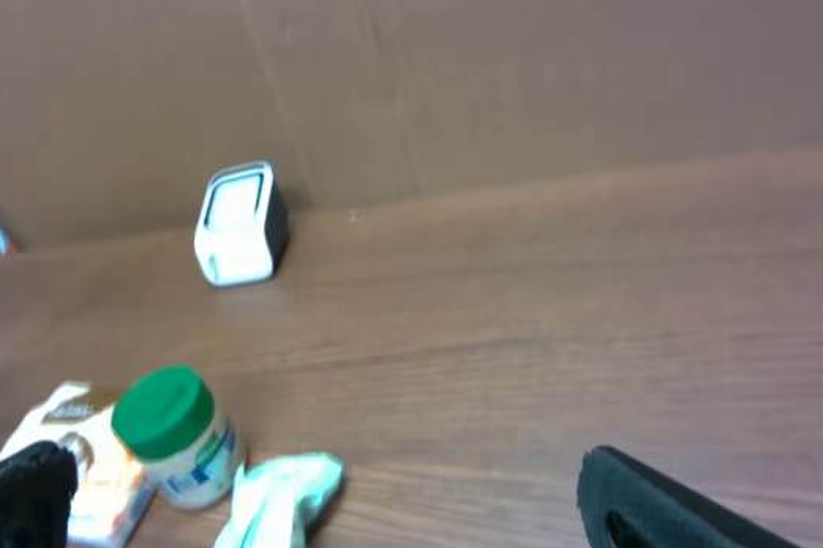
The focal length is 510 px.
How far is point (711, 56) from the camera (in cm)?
46.4
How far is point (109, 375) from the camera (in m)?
0.535
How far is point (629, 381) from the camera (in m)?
0.338
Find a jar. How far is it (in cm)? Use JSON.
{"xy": [174, 428], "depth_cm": 32.1}
